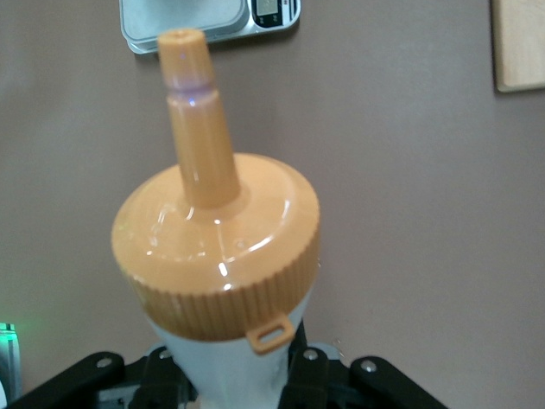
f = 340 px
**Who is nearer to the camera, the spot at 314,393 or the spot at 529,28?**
the spot at 314,393

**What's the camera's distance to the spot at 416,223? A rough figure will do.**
34 centimetres

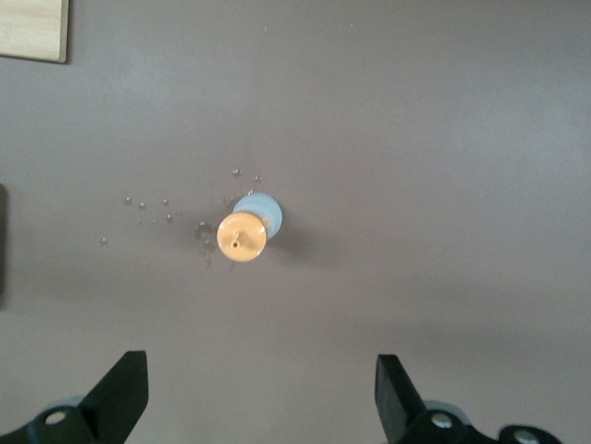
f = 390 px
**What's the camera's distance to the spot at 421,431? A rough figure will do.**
10 centimetres

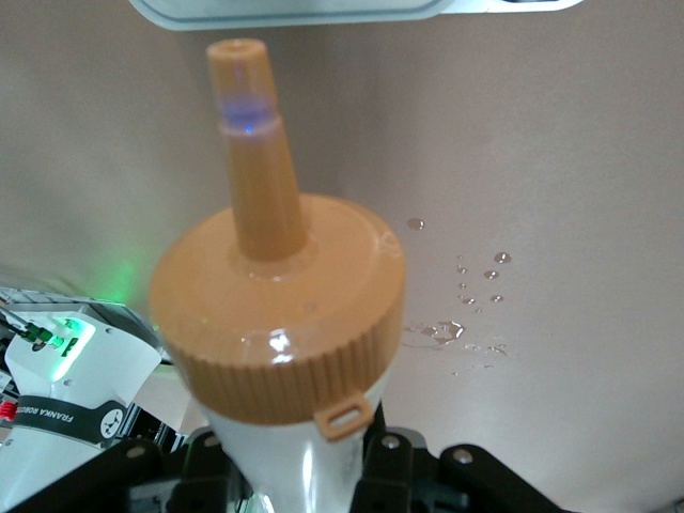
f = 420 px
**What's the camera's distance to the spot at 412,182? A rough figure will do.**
28 centimetres

